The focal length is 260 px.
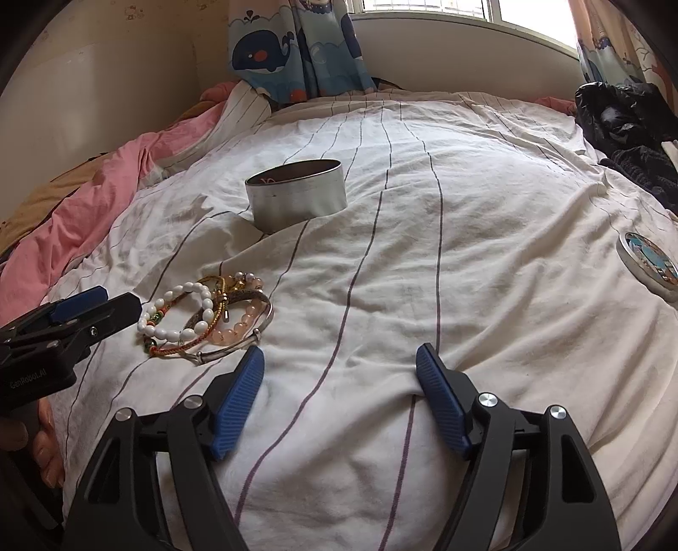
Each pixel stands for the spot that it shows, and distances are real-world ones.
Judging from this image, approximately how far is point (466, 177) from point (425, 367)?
0.749ft

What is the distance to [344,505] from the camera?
6.7cm

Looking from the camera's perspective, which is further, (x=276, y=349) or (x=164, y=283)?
(x=164, y=283)

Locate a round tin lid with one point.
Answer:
(648, 263)

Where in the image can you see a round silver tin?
(297, 199)

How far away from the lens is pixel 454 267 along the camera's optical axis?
0.16 meters

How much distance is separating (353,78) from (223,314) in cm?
101.7

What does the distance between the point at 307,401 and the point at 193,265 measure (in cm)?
15.7

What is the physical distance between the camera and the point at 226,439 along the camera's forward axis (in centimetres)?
6.7

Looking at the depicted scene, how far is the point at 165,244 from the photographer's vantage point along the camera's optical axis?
9.18 inches

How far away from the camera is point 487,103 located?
0.61 meters

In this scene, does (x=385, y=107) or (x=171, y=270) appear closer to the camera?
(x=171, y=270)

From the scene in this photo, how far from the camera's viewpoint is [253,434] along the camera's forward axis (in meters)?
0.09

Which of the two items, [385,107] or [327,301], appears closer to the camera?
[327,301]

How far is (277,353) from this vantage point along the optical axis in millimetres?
131

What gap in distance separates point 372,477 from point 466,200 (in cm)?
21.4

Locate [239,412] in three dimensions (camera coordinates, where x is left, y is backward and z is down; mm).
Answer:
(37, -81, 46)

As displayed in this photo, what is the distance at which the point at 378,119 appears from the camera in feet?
1.91

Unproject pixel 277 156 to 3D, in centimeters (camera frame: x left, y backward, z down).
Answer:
(10.9, -40.1, -22.1)
